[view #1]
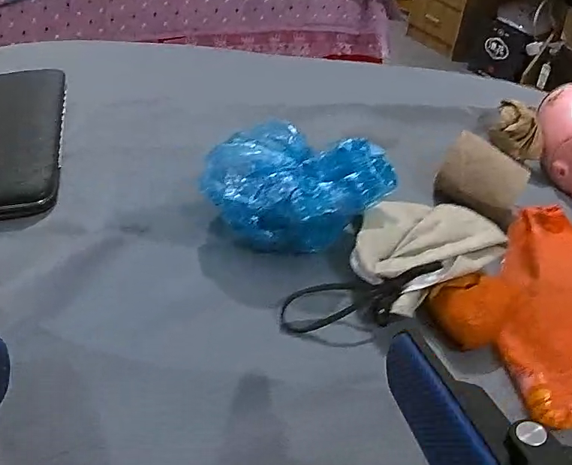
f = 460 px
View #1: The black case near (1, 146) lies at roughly 23 cm from the camera.
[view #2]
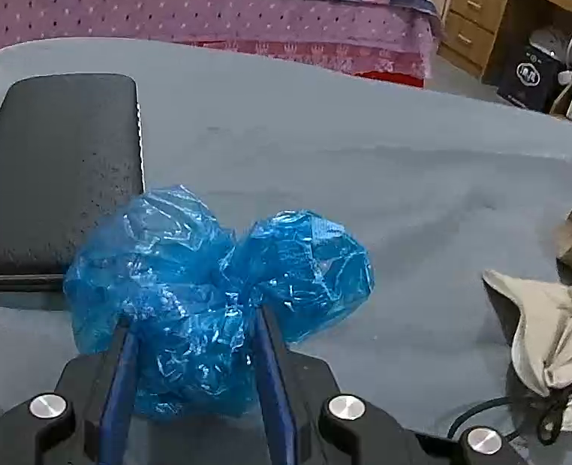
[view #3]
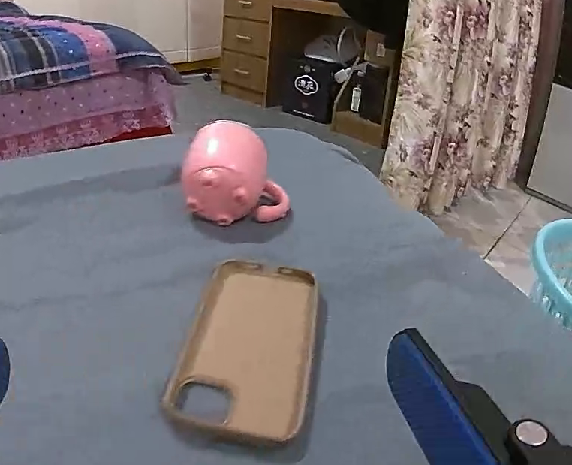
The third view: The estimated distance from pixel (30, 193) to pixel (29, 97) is 84 cm.
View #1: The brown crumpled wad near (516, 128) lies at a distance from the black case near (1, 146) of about 36 cm.
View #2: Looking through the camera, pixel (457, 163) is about 28 cm away.
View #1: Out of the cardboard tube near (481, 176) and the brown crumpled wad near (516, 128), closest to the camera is the cardboard tube.
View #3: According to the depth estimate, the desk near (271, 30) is 226 cm from the camera.
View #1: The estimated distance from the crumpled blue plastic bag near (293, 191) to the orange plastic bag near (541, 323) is 14 cm.
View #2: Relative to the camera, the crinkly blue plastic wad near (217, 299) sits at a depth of 12 cm.
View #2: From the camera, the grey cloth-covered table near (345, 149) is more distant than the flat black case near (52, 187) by 9 cm.
